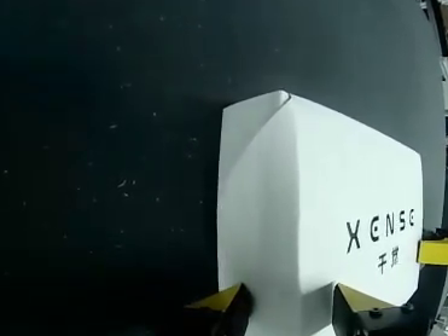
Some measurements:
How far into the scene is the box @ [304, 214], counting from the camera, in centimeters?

around 9.5 cm

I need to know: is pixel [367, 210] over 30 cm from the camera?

no

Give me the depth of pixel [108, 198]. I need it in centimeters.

around 9.5 cm

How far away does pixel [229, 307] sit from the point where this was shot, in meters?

around 0.087 m

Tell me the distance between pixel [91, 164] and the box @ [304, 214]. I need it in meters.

around 0.088 m

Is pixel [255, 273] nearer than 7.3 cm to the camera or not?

no

